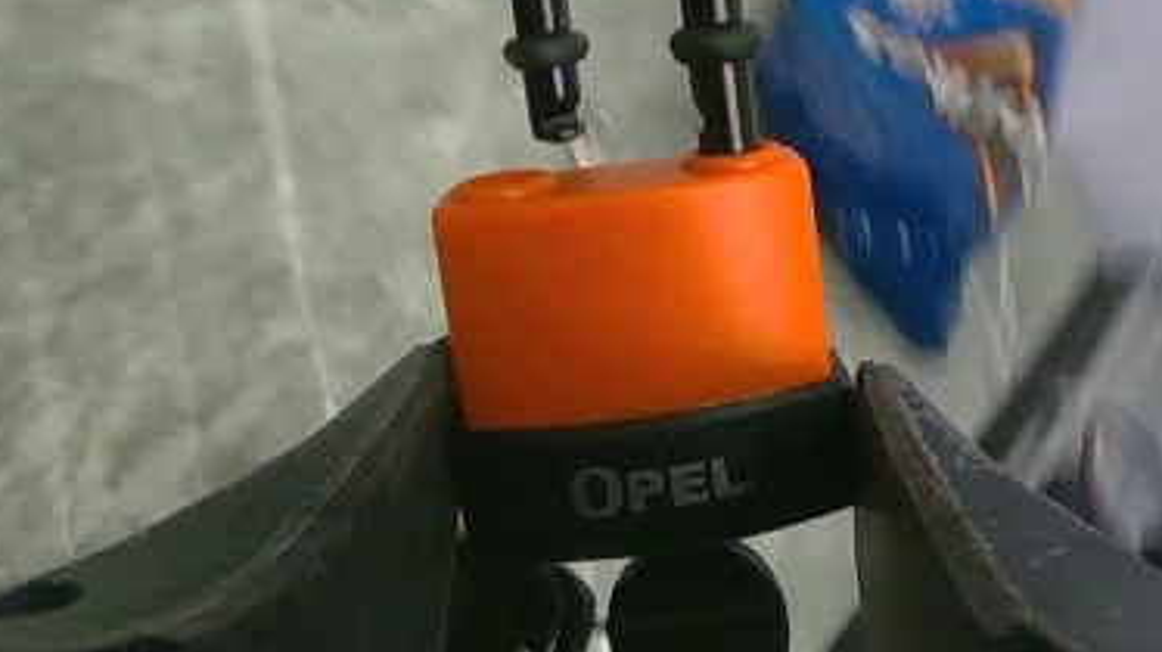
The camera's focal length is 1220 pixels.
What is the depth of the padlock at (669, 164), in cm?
13.5
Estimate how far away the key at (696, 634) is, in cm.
14.5
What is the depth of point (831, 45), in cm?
52.2
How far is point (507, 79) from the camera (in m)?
0.44
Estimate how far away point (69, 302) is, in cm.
31.5
